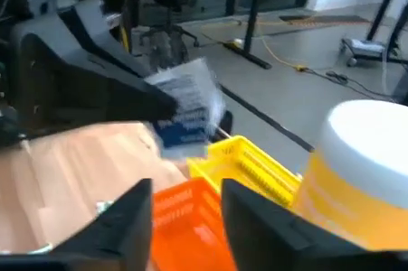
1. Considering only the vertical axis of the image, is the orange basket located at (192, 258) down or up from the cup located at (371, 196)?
down
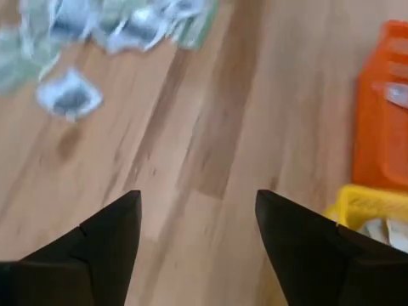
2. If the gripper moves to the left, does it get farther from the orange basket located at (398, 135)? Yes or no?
yes
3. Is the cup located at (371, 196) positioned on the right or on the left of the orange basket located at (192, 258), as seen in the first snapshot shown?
right
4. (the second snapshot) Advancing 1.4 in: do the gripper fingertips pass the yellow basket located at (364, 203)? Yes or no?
no
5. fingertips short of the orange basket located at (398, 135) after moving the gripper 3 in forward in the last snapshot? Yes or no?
yes
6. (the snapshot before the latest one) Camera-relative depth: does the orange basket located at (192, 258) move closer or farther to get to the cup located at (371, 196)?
closer
